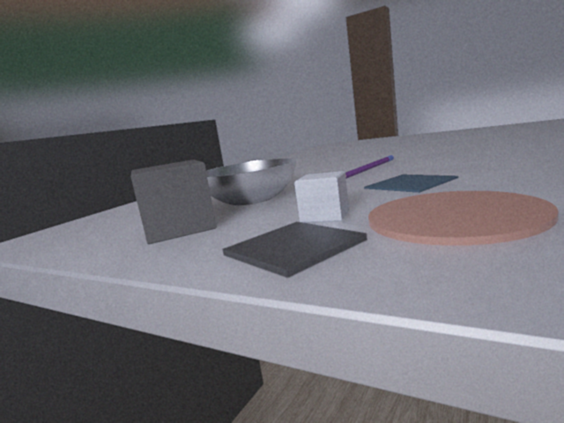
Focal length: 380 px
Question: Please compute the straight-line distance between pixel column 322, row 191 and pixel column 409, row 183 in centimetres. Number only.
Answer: 11.0

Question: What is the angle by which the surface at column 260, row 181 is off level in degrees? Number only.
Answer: 66

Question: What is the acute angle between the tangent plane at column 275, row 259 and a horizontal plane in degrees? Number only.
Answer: 0

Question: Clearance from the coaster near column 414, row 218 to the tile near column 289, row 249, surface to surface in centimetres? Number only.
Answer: 1.0

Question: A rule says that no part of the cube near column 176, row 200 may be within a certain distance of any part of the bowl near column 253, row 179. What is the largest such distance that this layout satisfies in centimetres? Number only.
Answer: 1.1

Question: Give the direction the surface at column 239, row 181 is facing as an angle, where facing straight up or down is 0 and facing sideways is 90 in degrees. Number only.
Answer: 72

